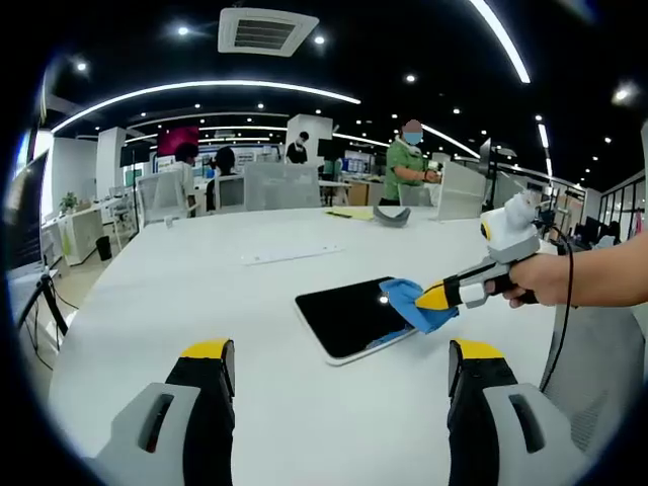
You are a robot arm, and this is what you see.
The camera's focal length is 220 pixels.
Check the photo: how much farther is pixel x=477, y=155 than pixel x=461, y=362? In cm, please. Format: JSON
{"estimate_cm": 511.5}
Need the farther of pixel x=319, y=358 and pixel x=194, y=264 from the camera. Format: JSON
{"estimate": "pixel x=194, y=264"}
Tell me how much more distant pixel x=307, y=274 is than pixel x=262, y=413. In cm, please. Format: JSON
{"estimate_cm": 30.2}
